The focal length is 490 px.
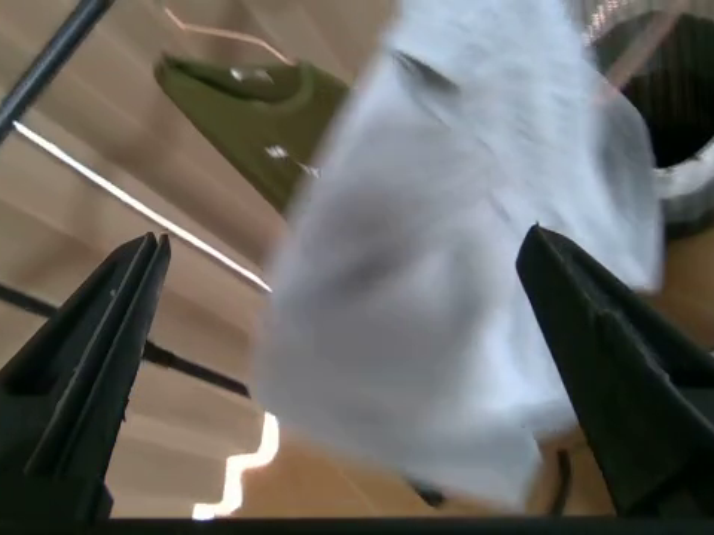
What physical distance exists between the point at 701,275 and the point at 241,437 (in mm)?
1138

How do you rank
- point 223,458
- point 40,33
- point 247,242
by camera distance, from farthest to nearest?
point 223,458, point 247,242, point 40,33

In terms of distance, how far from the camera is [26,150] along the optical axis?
633mm

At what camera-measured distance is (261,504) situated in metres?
1.341

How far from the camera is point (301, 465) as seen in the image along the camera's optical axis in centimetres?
133.6

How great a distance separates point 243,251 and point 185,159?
24.3 centimetres

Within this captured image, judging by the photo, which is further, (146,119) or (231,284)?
(231,284)

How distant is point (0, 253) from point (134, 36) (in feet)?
1.232

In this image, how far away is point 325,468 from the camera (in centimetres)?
129.1

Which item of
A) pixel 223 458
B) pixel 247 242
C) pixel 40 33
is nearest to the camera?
pixel 40 33

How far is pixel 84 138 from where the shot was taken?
679 mm

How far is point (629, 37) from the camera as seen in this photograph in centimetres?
107.6

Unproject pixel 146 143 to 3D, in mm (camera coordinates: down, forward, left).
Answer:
(-199, 747, 337)

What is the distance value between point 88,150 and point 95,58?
0.132 m

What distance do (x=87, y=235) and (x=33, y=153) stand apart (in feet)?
0.497

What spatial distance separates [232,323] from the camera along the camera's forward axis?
3.449ft

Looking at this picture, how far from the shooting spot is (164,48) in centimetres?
70.2

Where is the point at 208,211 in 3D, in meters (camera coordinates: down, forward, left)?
(-0.104, 0.882, 0.276)

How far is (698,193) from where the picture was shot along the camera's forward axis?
0.935 meters

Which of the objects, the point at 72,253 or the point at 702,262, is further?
the point at 702,262

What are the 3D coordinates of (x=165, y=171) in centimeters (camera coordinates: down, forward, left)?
(-16.2, 79.1, 32.3)

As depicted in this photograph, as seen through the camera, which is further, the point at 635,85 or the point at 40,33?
the point at 635,85

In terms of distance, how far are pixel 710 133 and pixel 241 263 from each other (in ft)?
3.496
